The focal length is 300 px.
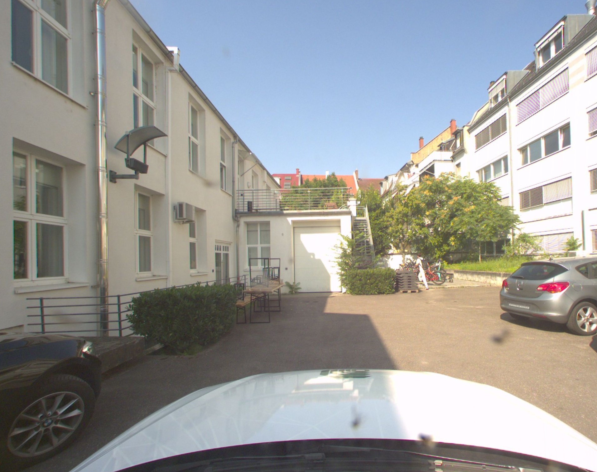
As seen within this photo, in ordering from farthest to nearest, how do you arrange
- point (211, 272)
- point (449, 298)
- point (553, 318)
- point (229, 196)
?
point (229, 196)
point (211, 272)
point (449, 298)
point (553, 318)

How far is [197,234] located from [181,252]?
210cm

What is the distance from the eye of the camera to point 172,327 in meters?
5.15

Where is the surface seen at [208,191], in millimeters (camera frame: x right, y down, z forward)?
(-3471, -1717, 12776)

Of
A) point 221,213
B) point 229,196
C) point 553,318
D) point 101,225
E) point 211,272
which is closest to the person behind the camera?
point 553,318

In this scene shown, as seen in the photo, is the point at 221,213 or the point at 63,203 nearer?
the point at 63,203

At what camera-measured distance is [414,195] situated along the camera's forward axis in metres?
23.5

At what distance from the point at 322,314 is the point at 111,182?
590cm

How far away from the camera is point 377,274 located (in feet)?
41.0

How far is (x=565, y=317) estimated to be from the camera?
4948 mm

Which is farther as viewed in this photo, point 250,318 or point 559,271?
point 250,318

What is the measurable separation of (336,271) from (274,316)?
7784 millimetres

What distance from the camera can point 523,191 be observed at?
62.2 ft

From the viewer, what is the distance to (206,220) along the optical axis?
12.5 m

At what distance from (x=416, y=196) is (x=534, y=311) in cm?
2021

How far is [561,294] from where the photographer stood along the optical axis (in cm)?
500

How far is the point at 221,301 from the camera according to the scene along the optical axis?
5724 millimetres

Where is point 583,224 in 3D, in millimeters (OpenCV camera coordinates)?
(15261, -674, 14284)

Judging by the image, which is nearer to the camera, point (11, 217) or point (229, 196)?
point (11, 217)

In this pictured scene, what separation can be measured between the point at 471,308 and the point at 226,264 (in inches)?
438

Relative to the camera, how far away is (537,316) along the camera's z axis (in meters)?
5.31

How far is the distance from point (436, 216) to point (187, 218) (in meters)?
18.8

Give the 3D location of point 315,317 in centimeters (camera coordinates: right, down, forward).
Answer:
(47, 208, 773)
